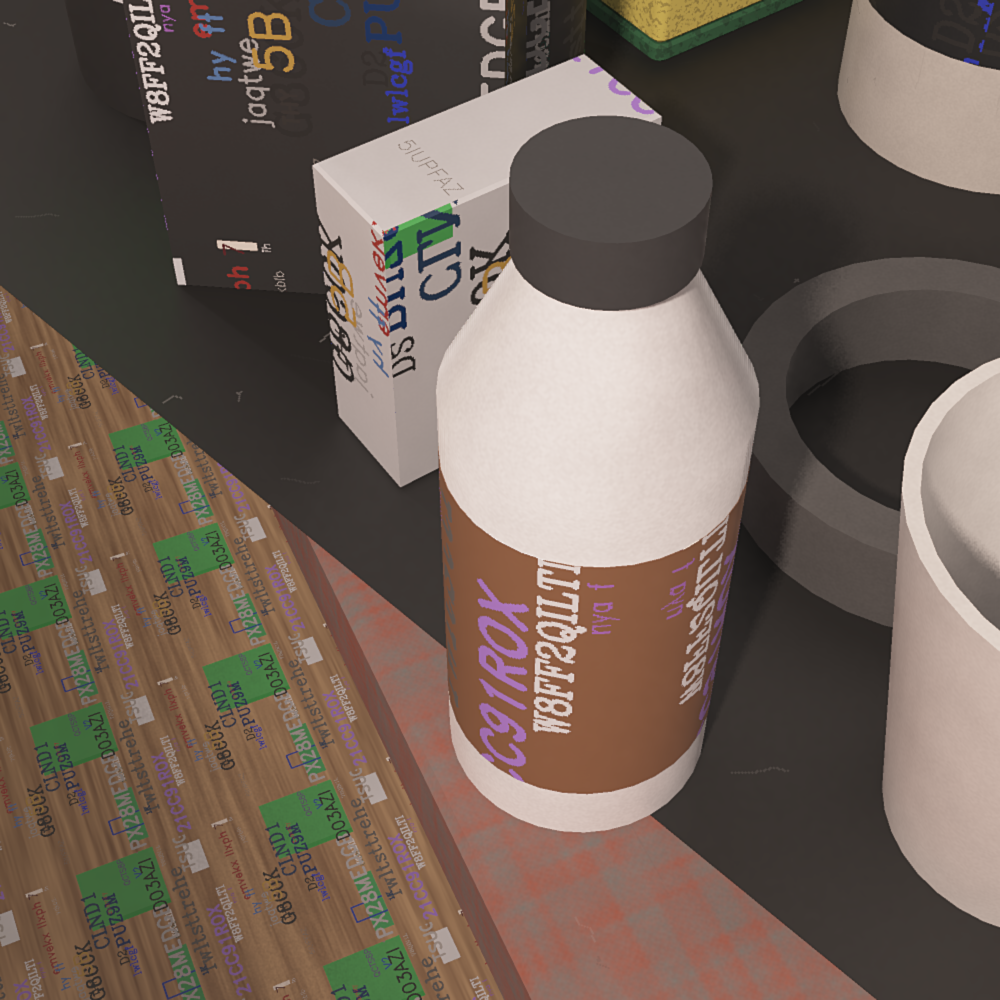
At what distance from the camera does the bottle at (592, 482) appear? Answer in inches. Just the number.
10
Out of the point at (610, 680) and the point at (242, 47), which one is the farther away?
point at (242, 47)
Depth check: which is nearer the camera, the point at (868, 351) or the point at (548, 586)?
point at (548, 586)
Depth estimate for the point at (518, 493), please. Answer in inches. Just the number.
10
